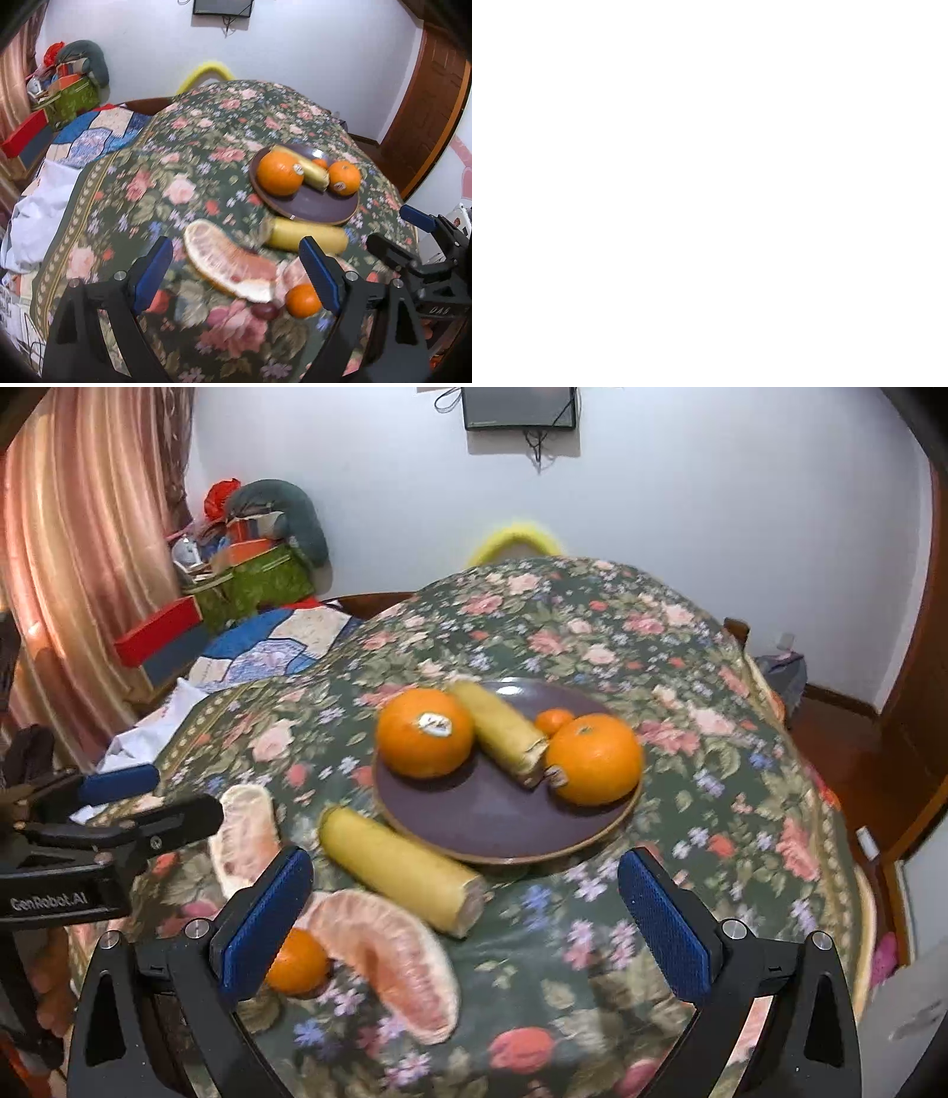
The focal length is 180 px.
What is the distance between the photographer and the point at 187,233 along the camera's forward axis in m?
0.177

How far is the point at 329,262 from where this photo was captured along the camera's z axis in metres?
0.080

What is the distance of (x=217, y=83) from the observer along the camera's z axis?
1.949ft

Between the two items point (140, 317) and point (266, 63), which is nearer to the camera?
point (140, 317)

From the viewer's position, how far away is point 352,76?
47.61 inches

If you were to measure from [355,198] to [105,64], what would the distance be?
1690 millimetres

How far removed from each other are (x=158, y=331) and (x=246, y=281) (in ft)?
0.322

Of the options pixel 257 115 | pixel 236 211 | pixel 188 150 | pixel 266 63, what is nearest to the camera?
pixel 236 211

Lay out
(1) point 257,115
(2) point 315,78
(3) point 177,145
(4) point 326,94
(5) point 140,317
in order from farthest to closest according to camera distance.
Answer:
(4) point 326,94 → (2) point 315,78 → (1) point 257,115 → (3) point 177,145 → (5) point 140,317

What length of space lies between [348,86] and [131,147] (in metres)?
1.869

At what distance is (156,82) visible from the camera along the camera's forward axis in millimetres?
1160

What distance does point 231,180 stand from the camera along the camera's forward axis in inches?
10.54

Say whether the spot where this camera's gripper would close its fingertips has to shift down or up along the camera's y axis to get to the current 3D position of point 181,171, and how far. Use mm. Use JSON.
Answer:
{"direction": "up", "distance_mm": 63}

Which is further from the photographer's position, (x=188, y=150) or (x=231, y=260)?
(x=188, y=150)

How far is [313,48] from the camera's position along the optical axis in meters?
1.040

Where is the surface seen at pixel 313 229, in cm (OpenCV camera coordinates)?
(9.1, 4.6, 19.8)

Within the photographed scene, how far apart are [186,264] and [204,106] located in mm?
468

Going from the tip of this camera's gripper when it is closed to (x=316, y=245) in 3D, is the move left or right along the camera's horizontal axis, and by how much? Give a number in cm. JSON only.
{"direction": "right", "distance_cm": 4.8}

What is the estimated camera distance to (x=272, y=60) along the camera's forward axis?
3.741 ft

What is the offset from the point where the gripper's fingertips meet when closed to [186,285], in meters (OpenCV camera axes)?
(-0.048, 0.057, 0.022)

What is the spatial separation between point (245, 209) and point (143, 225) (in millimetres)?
130

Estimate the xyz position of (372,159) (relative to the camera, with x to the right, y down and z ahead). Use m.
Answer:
(1.551, -0.351, 1.619)

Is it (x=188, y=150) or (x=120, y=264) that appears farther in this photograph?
(x=188, y=150)

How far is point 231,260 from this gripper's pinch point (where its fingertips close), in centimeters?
5.1

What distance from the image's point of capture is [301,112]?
0.550 metres

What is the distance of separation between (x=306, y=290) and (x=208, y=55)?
1.468 meters

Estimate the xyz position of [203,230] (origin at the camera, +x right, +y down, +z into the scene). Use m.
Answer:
(-0.035, 0.043, 0.188)
